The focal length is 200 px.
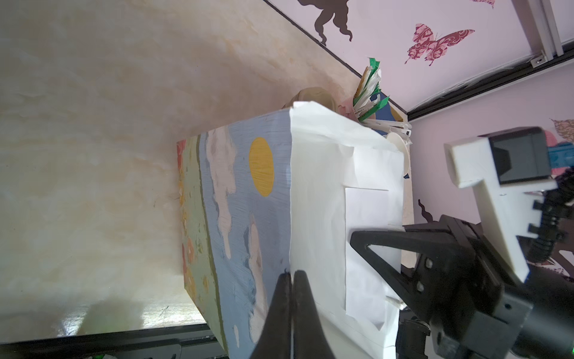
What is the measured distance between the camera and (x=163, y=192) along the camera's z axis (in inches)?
13.24

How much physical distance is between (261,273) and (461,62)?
972mm

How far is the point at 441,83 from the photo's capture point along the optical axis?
0.811 meters

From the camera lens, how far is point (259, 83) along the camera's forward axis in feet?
1.584

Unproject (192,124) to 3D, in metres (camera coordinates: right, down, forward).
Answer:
(-0.185, -0.085, 0.381)

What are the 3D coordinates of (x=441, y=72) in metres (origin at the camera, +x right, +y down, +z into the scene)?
(0.580, -0.355, 0.764)

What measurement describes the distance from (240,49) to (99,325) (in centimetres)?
52.3

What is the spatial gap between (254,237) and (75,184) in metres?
0.328

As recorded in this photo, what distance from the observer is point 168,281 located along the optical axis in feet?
1.049

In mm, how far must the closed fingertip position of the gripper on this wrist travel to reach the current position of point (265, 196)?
41

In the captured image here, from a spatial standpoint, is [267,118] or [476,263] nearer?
[267,118]

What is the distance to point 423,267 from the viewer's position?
6.44 inches

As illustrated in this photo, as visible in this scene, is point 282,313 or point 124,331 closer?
point 282,313

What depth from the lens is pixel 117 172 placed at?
30.8 cm

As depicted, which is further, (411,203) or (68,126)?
(411,203)

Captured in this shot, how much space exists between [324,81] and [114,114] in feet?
1.719

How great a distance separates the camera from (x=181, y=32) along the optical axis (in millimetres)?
400

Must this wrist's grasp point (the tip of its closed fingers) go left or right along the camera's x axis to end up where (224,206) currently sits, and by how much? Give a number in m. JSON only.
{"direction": "left", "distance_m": 0.047}

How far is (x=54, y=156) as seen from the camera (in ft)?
0.898

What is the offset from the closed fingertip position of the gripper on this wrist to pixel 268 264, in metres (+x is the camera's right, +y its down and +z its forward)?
(-0.010, -0.007, 0.005)

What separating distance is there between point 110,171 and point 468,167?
1.404 feet

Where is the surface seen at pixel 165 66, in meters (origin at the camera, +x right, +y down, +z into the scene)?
(-0.230, -0.184, 0.373)

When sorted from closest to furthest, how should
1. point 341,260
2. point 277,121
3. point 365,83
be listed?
1. point 277,121
2. point 341,260
3. point 365,83

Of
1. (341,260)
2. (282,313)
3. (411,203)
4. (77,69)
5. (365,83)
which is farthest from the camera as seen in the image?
(411,203)

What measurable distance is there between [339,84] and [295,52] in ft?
0.582

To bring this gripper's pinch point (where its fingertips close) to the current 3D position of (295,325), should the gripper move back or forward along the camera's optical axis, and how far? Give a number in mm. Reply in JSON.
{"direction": "back", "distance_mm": 30}

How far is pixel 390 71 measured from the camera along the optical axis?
0.778 metres
